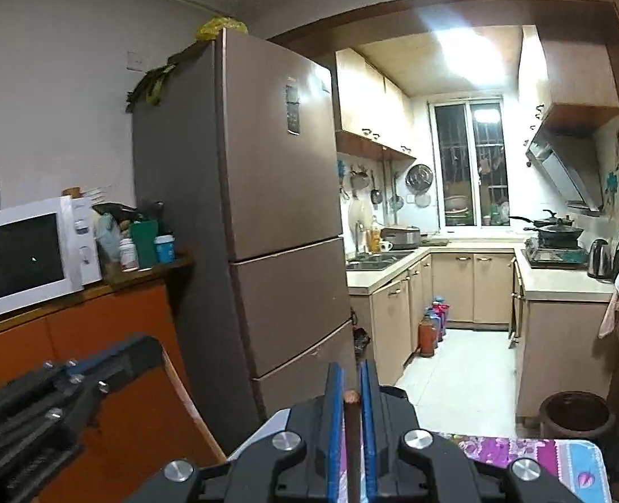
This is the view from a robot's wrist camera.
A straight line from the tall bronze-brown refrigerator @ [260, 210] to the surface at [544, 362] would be 1480 millimeters long.
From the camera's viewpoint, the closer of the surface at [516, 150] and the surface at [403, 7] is the surface at [403, 7].
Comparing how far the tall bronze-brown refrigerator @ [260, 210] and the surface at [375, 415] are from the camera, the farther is the tall bronze-brown refrigerator @ [260, 210].
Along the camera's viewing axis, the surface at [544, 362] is 1352 millimeters out.
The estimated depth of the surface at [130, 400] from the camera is 865 millimeters.
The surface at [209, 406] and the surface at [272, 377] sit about 337 millimeters from each other.
